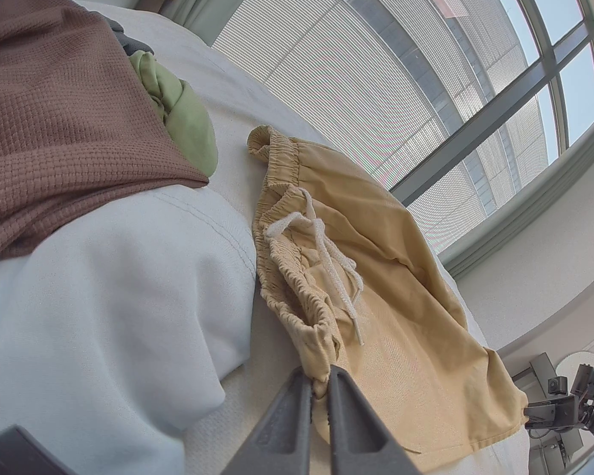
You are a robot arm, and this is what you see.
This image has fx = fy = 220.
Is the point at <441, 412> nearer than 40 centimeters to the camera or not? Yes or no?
yes

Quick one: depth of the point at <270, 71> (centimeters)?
87.6 centimeters.

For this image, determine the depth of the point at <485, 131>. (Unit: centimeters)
About 94.3 centimeters.

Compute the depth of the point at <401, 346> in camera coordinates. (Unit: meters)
It's about 0.191 meters away.

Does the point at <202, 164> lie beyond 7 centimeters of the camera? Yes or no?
yes

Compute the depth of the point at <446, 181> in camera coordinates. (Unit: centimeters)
The point at <446, 181> sits about 127.4 centimeters away.

